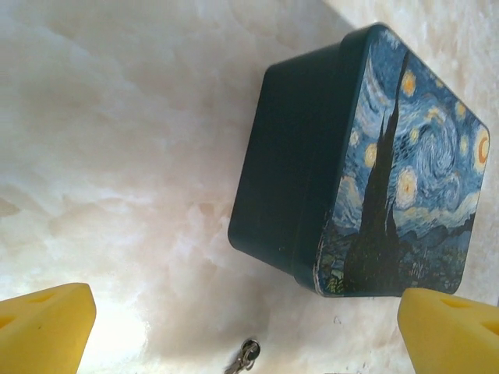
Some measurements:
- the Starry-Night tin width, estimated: 12.6 cm.
